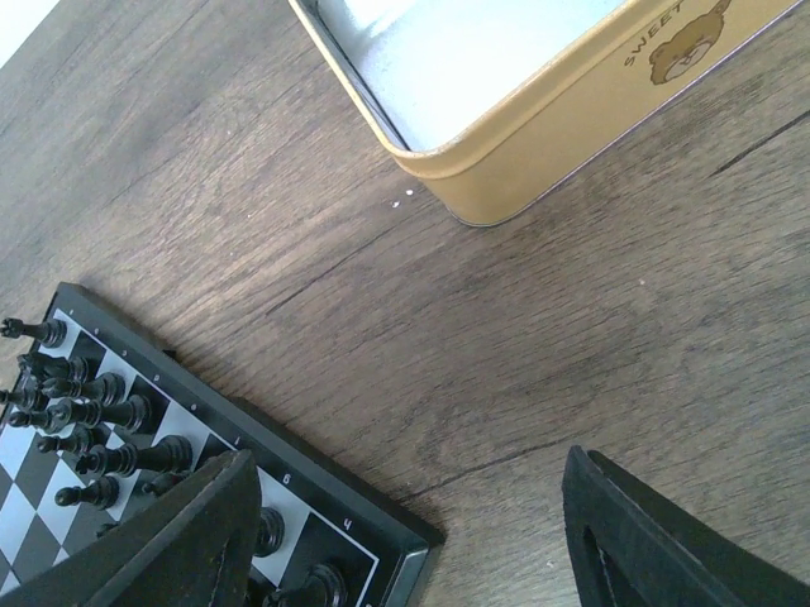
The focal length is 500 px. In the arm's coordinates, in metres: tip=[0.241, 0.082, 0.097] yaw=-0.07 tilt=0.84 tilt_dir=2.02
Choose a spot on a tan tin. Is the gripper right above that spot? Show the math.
Tan tin: at (490, 82)
Going straight down, the gripper lands at: (530, 463)
Gap right in the image: about -0.006 m
Gap up in the image: about 0.151 m
Image right, in the arm's axes = (cos(yaw), sin(yaw)) = (cos(-0.07), sin(-0.07)) = (0.998, -0.070)
Image up, in the arm's axes = (-sin(yaw), cos(yaw)) = (0.070, 0.998)
Move = gap right * image right + gap up * image up = -0.006 * (0.998, -0.070) + 0.151 * (0.070, 0.998) = (0.005, 0.151) m
New position = tip + move = (0.241, 0.082) + (0.005, 0.151) = (0.246, 0.233) m
Distance to move = sqrt(0.005^2 + 0.151^2) = 0.151 m
Lined up (within 0.02 m)? 0.151 >= 0.02, so no
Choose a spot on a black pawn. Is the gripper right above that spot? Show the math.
Black pawn: at (99, 493)
Going straight down, the gripper lands at: (530, 463)
Gap right in the image: about -0.197 m
Gap up in the image: about -0.019 m
Image right, in the arm's axes = (cos(yaw), sin(yaw)) = (cos(-0.07), sin(-0.07)) = (0.998, -0.070)
Image up, in the arm's axes = (-sin(yaw), cos(yaw)) = (0.070, 0.998)
Move = gap right * image right + gap up * image up = -0.197 * (0.998, -0.070) + (-0.019) * (0.070, 0.998) = (-0.198, -0.005) m
New position = tip + move = (0.241, 0.082) + (-0.198, -0.005) = (0.043, 0.077) m
Distance to move = sqrt((-0.198)^2 + (-0.005)^2) = 0.198 m
Lined up (within 0.02 m)? 0.198 >= 0.02, so no
